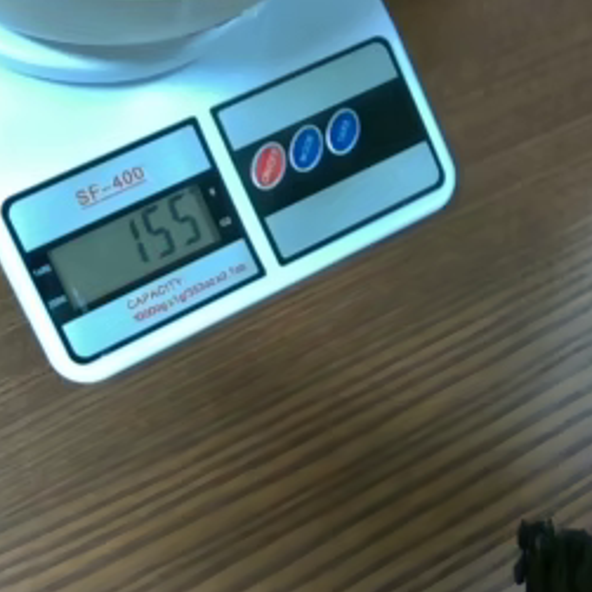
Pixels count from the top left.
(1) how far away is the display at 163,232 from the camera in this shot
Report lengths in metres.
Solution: About 0.242 metres.
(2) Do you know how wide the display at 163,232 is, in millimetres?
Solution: My estimate is 20 millimetres.
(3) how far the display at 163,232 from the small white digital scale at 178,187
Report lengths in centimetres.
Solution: Straight line: 1.5 centimetres.
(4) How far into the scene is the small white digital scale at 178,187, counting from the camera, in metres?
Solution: About 0.242 metres from the camera.
